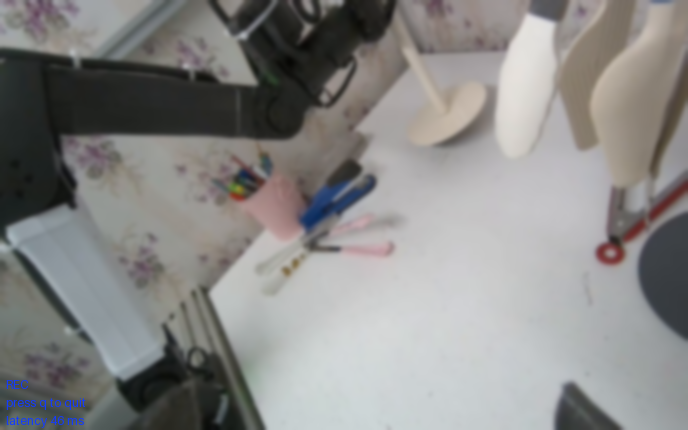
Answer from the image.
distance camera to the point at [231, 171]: 76.7 cm.
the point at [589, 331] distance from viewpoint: 31.7 cm.
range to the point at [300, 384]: 47.8 cm.
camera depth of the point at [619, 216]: 34.6 cm.
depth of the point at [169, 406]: 9.1 cm.
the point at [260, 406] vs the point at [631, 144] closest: The point at [631, 144].
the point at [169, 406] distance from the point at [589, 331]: 35.6 cm.
